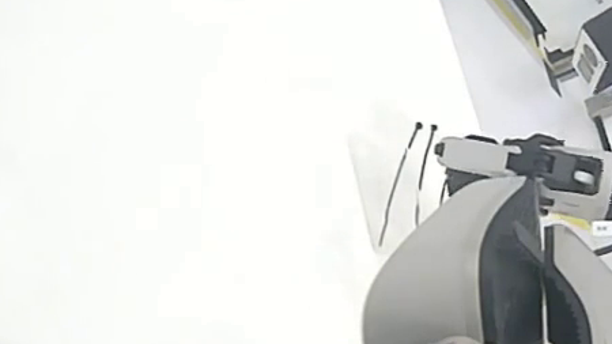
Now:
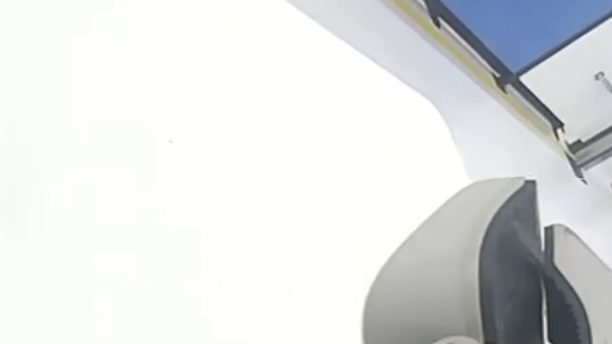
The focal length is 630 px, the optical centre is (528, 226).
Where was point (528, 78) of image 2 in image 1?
out of view
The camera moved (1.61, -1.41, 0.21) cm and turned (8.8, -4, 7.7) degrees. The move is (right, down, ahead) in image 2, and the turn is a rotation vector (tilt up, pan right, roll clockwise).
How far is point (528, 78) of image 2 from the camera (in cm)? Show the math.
In image 1: out of view, so can't triangulate
Depth by eye ≈ 386.0 cm
